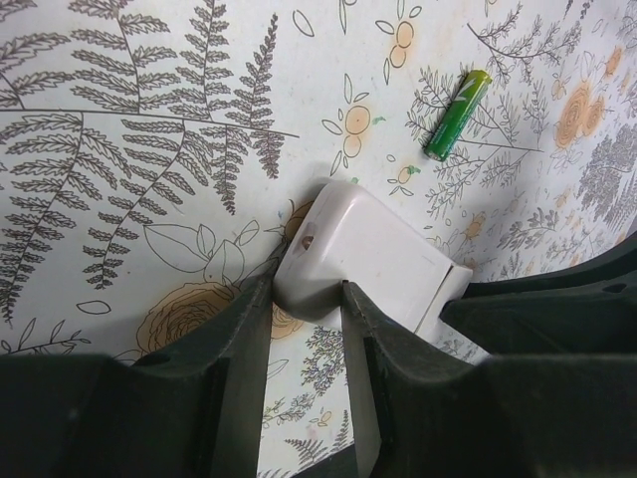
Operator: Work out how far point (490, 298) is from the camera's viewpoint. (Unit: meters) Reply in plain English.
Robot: Point (490, 298) lies at roughly 0.208 metres from the camera.
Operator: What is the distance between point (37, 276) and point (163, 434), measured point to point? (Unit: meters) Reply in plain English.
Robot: The real-world distance between point (37, 276) and point (163, 434) is approximately 0.087 metres.
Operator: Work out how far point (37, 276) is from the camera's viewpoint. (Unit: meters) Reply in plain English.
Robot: Point (37, 276) lies at roughly 0.100 metres from the camera.
